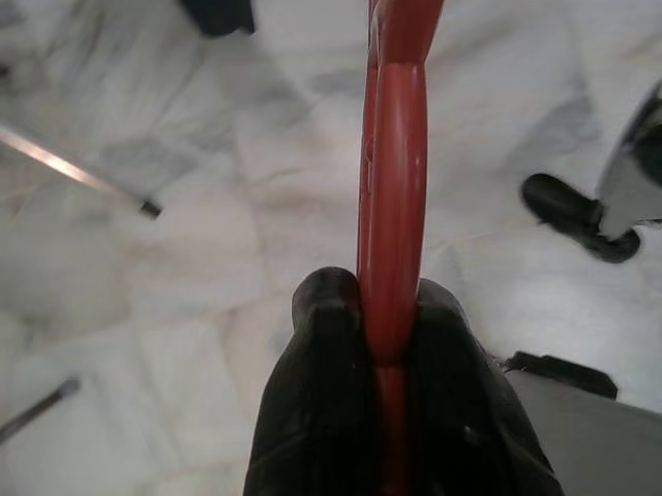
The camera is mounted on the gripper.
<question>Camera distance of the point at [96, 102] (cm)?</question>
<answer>84.4</answer>
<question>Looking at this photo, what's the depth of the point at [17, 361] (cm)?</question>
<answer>82.4</answer>
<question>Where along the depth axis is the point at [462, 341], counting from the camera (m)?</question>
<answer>0.066</answer>
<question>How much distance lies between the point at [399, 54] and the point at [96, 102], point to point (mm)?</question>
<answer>959</answer>
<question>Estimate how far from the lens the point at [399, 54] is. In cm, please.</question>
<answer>6.6</answer>
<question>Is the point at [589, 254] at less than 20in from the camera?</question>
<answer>no</answer>
